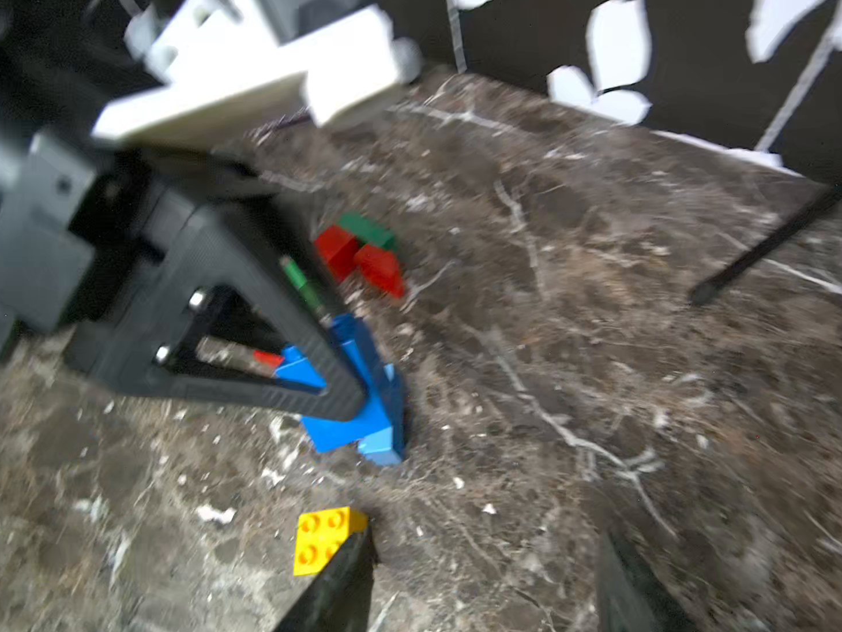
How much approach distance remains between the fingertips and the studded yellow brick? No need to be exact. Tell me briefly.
About 100 mm, forward only.
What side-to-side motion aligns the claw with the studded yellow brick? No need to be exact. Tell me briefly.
Estimate: 94 mm left.
